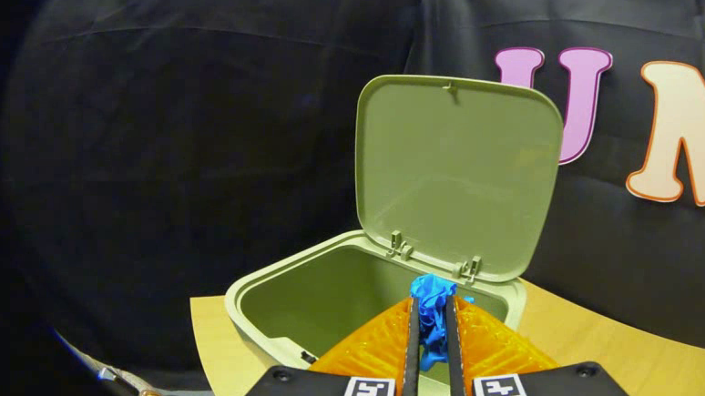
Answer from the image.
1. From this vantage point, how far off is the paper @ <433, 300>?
13.4cm
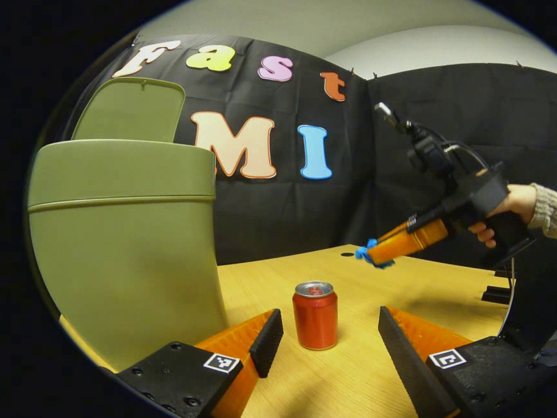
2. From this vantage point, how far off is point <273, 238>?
79.5cm
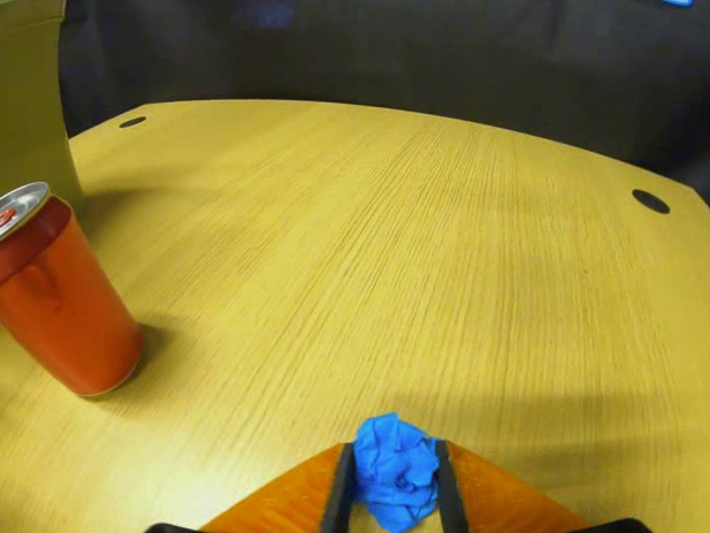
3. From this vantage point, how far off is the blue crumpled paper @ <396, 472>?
11.8cm
